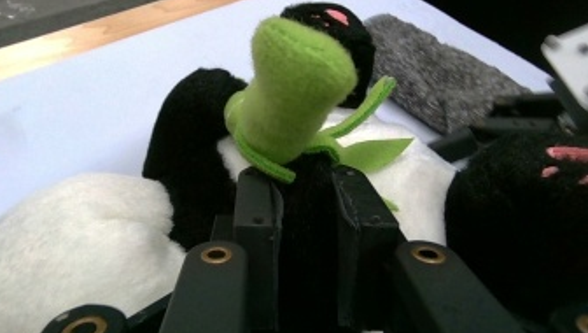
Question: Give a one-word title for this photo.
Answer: Plushies

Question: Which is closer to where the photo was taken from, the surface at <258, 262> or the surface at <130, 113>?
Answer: surface at <258, 262>

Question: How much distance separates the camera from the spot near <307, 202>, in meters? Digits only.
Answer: 0.097

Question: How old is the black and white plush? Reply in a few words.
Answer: Can't tell from the photo

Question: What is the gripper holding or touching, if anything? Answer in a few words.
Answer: A soft plush toy

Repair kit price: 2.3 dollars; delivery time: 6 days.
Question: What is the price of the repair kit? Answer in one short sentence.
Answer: The repair kit costs 2.3 dollars.

